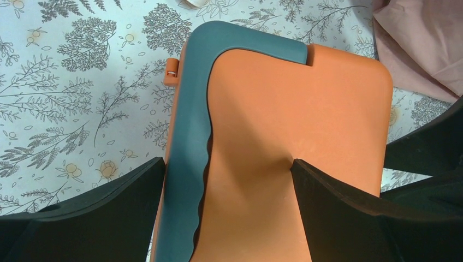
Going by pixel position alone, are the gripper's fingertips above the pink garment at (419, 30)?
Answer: No.
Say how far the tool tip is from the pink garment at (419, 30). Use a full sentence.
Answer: The distance from the fingertips to the pink garment is 32.3 centimeters.
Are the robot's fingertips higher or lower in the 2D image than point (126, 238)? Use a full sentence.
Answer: In the 2D image, the robot's fingertips appear higher than point (126, 238).
